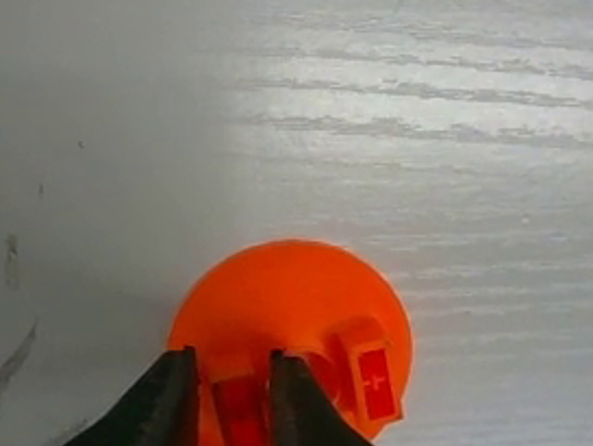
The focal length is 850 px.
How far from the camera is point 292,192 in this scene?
0.15 meters

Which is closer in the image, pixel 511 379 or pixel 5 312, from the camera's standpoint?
pixel 5 312

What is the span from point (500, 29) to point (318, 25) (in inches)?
1.30

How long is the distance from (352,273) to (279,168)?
0.077ft

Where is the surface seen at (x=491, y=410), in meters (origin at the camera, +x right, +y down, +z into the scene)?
(0.039, 0.037, 0.170)

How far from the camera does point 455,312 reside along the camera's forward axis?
164 mm

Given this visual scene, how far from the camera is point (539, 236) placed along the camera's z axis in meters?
0.16

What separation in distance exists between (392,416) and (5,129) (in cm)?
8.6

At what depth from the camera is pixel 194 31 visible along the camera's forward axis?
14.4 cm

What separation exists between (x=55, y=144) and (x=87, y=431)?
60 mm

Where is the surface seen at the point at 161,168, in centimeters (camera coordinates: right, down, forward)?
(-2.3, -0.9, 14.8)

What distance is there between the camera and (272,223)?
153 mm

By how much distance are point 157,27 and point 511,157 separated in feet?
0.22

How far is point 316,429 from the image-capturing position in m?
0.10

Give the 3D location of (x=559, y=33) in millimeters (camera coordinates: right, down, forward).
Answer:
(47, -34, 155)

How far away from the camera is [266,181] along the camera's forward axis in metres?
0.15

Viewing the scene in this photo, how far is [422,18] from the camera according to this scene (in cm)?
15.0

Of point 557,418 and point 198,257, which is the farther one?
point 557,418

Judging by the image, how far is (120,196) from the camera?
14.8 centimetres

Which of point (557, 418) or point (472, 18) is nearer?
point (472, 18)

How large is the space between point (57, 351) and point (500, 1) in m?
0.10
